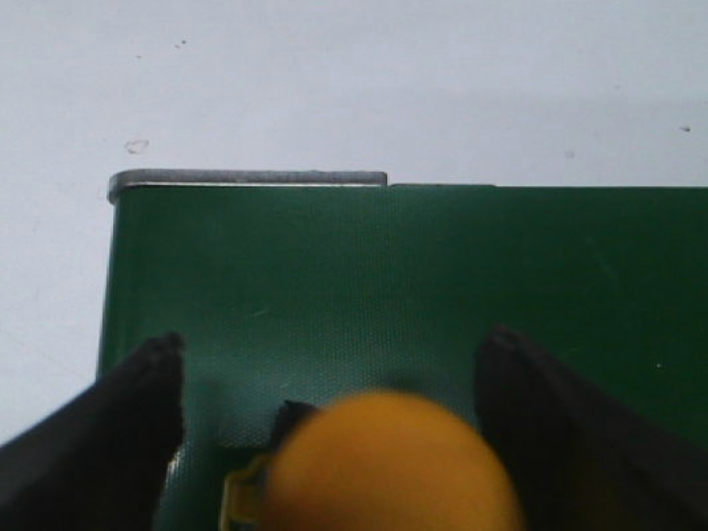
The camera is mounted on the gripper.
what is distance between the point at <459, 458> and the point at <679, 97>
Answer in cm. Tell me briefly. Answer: Straight-line distance, the point at <459, 458> to the point at <679, 97>: 25.2cm.
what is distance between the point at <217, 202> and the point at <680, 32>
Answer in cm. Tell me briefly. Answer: Straight-line distance, the point at <217, 202> to the point at <680, 32>: 24.4cm.
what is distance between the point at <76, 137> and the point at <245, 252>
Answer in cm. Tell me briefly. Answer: Straight-line distance, the point at <76, 137> to the point at <245, 252>: 12.4cm.
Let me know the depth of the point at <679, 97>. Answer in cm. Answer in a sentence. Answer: From where the picture was taken, the point at <679, 97> is about 29.4cm away.
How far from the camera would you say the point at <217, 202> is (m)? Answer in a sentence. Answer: From where the picture was taken, the point at <217, 202> is about 0.181m away.
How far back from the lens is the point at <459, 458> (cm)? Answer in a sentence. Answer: Along the camera's viewing axis, the point at <459, 458> is 10.3cm out.
